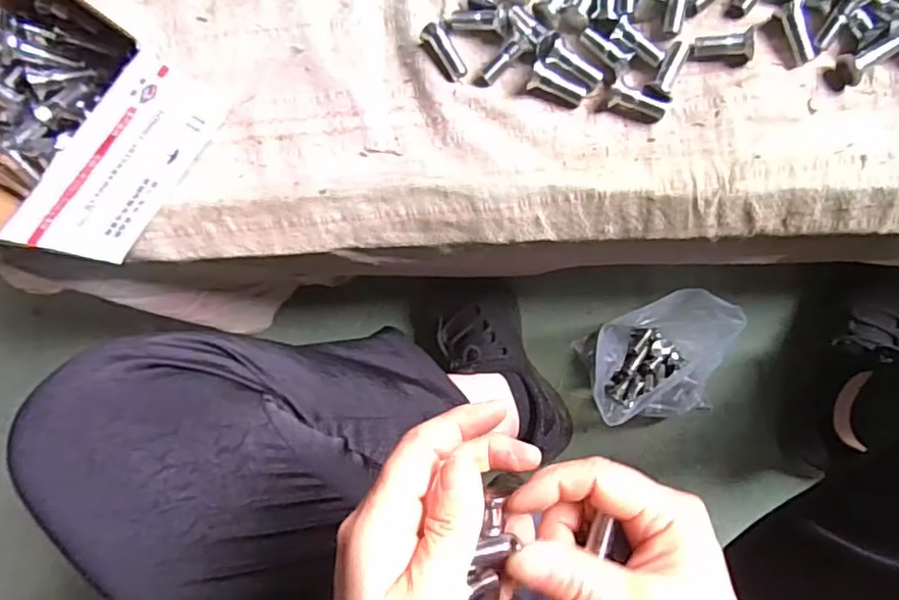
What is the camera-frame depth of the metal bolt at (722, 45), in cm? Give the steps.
Edges: (690, 54), (754, 46)
True span parallel to the image plane ≈ 3.9 cm
Span in the image = √((754 − 690)² + (54 − 46)²) = 64 px
Focal length ≈ 620 px
Depth = focal length × true span / span in the image = 620 × 3.9 / 64 = 37.8 cm
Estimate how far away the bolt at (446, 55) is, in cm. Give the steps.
Edges: (425, 25), (464, 78)
True span parallel to the image plane ≈ 4.0 cm
Span in the image = √((464 − 425)² + (78 − 25)²) = 66 px
Depth = focal length × true span / span in the image = 620 × 4.0 / 66 = 37.6 cm
